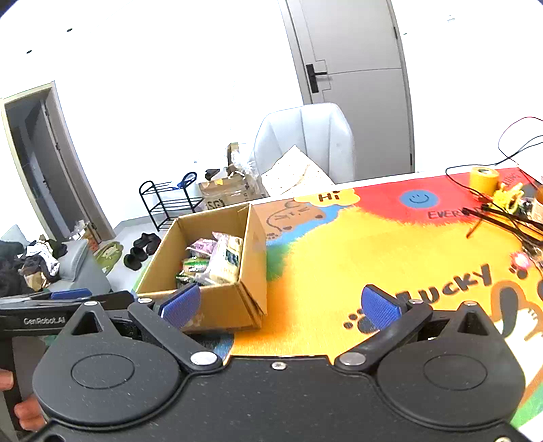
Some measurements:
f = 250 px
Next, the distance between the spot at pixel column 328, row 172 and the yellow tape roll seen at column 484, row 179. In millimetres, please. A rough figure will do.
790 millimeters
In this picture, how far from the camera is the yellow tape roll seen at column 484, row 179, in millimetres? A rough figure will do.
435 millimeters
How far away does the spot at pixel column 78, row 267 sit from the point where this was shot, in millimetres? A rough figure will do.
1252 millimeters
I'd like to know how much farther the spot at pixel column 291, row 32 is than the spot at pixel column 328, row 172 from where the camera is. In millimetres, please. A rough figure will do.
360 millimeters
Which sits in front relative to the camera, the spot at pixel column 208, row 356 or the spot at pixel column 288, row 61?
the spot at pixel column 208, row 356
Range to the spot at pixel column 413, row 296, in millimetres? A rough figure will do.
314 millimeters
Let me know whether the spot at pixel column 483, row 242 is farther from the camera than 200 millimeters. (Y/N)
Y
